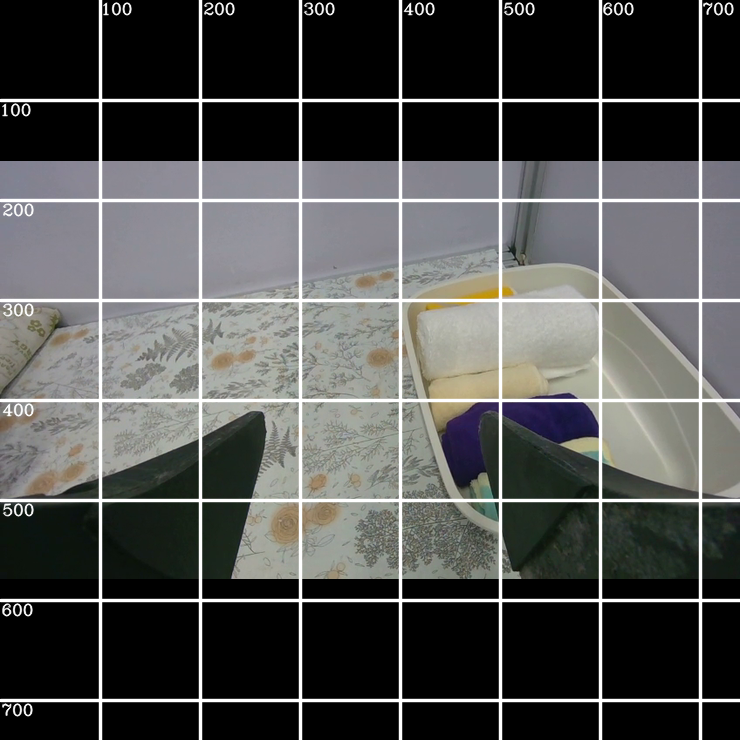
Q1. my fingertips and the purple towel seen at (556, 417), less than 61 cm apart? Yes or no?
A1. Yes

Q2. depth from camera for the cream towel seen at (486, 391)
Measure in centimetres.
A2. 43.1 cm

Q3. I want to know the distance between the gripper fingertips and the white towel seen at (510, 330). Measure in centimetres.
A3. 34.1 cm

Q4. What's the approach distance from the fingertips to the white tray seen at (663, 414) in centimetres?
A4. 14.6 cm

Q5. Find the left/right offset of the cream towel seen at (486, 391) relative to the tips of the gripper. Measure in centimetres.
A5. Right: 12.8 cm

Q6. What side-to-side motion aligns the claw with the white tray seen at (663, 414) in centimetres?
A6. Right: 31.7 cm

